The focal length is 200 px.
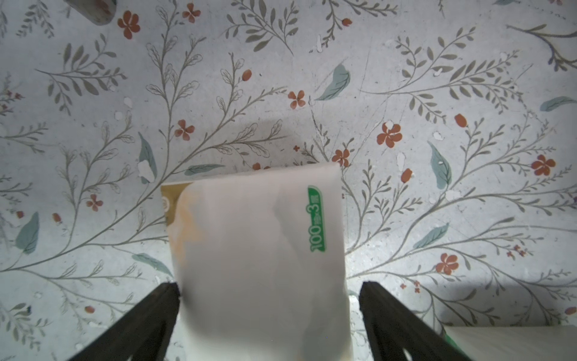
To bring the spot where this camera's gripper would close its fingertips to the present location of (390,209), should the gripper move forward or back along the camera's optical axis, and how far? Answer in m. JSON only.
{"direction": "forward", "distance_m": 0.044}

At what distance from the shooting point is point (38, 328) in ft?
0.52

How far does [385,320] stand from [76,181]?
210 mm

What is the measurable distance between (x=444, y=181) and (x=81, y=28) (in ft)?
0.89

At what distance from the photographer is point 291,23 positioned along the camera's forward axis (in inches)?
5.30

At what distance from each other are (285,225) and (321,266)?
24 millimetres

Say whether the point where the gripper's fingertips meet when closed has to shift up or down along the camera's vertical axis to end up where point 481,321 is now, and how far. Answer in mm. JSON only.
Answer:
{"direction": "down", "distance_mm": 43}

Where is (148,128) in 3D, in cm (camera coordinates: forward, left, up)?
(14.5, 9.0, 3.4)

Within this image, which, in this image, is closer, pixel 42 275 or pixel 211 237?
pixel 211 237

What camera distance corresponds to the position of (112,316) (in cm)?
15.6

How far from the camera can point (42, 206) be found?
15.3 cm

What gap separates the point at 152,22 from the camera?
5.51 inches

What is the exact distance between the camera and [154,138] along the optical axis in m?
0.14

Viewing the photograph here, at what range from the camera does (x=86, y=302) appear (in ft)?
0.51

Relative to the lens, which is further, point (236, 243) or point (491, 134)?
point (491, 134)

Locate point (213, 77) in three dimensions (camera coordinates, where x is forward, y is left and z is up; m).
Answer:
(0.140, 0.042, 0.066)

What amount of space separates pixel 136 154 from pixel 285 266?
130mm

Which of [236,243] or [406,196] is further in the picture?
[406,196]

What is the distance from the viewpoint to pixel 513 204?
0.13m

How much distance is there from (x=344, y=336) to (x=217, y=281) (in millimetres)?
64

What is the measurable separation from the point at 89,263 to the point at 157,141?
0.339 feet

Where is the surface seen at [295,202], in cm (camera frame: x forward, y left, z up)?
(8.9, -0.9, -1.0)

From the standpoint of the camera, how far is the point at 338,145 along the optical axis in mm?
138

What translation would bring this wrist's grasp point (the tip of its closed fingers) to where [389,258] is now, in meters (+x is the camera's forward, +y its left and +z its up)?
(0.046, -0.080, -0.002)

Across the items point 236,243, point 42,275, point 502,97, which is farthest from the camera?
point 42,275

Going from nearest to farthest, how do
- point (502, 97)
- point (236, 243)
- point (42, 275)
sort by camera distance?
point (236, 243) < point (502, 97) < point (42, 275)

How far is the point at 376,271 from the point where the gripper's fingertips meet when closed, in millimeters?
87
